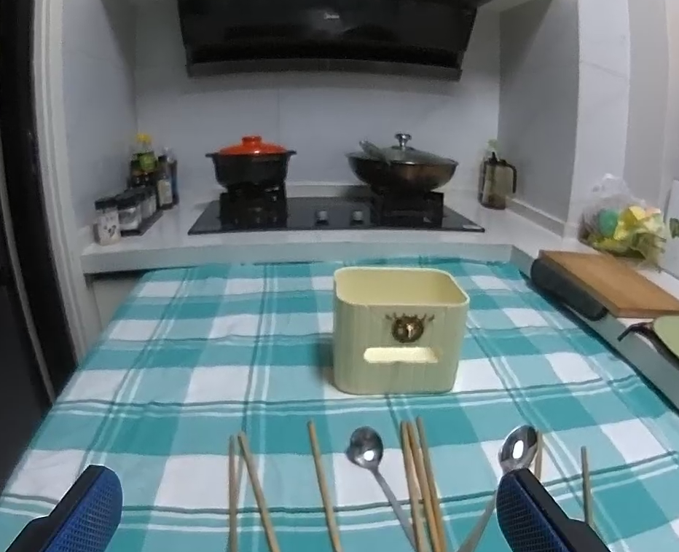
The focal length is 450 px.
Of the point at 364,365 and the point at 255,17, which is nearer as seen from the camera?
the point at 364,365

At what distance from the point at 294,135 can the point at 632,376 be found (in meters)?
1.22

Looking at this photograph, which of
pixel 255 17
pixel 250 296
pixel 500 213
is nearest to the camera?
pixel 250 296

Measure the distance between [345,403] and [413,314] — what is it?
0.14m

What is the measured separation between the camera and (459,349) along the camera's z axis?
543 mm

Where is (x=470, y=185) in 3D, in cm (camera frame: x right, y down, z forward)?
(47.8, -34.1, 158.6)

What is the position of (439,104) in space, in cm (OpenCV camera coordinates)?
(35.2, -60.6, 147.3)

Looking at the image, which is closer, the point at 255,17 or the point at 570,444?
the point at 570,444

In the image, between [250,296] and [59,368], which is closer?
[250,296]

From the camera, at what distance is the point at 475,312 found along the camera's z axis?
0.80 metres

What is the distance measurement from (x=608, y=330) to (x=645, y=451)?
0.926 ft

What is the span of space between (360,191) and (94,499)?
1487mm

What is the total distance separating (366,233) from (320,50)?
2.138 ft

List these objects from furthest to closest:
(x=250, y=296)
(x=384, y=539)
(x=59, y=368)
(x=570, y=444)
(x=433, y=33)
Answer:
(x=433, y=33) > (x=59, y=368) > (x=250, y=296) > (x=570, y=444) > (x=384, y=539)

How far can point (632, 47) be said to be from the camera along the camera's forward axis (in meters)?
0.96

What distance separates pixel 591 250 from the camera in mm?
1063

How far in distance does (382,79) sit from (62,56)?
1.00 m

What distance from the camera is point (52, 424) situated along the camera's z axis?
44.7cm

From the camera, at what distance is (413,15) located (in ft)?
3.91

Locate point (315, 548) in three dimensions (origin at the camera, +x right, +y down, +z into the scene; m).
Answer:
(-0.018, 0.226, 0.326)

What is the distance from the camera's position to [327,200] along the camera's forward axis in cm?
141.4

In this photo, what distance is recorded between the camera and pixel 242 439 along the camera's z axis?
45.0 cm

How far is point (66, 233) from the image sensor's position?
33.52 inches
